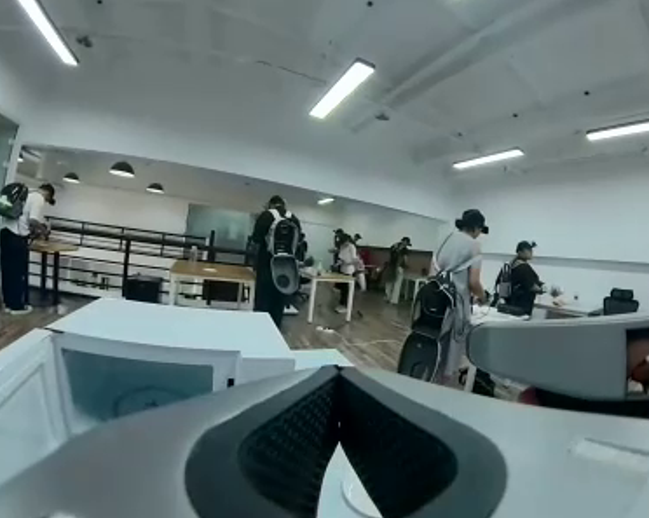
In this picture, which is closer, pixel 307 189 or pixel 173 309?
pixel 173 309

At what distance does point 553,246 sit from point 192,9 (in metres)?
6.24

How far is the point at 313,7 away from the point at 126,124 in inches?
117.80

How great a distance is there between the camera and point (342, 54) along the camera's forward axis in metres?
2.69

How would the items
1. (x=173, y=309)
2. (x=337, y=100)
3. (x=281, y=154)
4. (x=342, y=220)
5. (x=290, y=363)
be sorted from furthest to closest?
(x=342, y=220) > (x=281, y=154) > (x=337, y=100) > (x=173, y=309) > (x=290, y=363)

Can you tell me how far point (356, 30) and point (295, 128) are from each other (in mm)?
2022

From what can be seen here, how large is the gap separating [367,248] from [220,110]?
4.41 metres

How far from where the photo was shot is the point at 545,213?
3.75m

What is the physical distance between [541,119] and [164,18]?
514.3 centimetres

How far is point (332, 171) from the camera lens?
4.43 metres

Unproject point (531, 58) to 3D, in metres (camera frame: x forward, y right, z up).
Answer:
(1.867, 2.197, 2.112)

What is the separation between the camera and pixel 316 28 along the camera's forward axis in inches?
91.72

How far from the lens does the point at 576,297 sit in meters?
3.23

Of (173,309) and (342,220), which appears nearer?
(173,309)

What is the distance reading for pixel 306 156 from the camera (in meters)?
4.21

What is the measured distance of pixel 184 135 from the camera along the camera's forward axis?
340.0 centimetres

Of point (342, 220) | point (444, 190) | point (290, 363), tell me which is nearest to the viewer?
point (290, 363)

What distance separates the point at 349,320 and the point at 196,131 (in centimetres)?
384.4

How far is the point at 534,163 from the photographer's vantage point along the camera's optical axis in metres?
3.59

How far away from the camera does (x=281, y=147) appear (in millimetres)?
4031

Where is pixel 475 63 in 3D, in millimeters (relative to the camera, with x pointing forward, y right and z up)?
(2082, 1576, 2038)

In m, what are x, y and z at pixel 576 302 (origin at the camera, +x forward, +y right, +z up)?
(3.107, 3.899, -0.763)

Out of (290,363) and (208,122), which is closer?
(290,363)
